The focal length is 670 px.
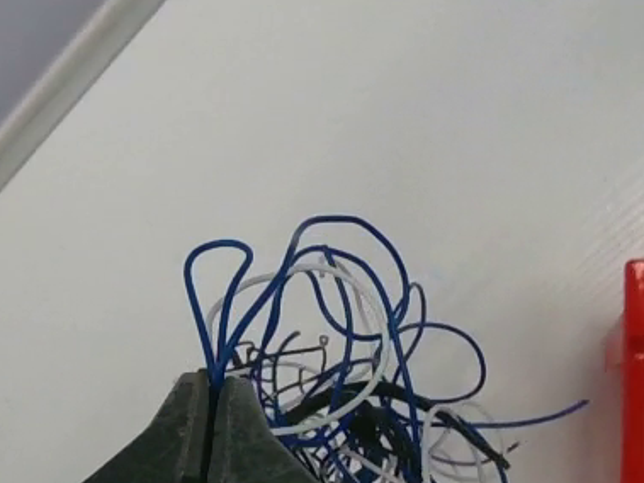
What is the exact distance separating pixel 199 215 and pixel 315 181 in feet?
0.264

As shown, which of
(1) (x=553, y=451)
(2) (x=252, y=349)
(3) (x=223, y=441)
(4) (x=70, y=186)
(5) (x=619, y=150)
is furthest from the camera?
(4) (x=70, y=186)

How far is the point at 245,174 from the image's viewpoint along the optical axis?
43.6 centimetres

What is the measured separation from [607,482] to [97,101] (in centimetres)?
40.8

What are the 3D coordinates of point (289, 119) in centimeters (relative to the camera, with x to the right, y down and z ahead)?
(-2.2, -7.7, 43.6)

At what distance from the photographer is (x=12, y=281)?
1.547ft

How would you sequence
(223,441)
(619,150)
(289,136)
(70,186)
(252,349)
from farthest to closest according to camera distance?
(70,186) > (289,136) > (252,349) > (619,150) > (223,441)

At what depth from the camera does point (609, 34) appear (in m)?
0.392

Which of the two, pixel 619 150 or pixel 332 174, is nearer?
pixel 619 150

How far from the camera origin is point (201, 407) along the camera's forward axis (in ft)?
0.375

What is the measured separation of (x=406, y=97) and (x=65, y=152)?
0.250 m

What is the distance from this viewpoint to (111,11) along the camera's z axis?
0.507 meters

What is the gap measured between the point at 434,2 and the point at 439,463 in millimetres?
271

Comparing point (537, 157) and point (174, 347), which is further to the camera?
point (174, 347)

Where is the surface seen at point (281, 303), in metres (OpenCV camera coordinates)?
(-0.026, 0.038, 0.407)

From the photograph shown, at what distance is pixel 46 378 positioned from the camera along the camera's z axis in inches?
17.45

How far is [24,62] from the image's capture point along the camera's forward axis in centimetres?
49.1

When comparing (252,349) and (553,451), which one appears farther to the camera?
(252,349)

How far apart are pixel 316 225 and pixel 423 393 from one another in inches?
4.69

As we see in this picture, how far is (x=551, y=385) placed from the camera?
0.354 m

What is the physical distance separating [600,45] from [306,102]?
167 millimetres

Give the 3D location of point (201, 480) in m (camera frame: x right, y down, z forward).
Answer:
(-0.016, 0.031, 0.083)

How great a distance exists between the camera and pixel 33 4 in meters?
0.464
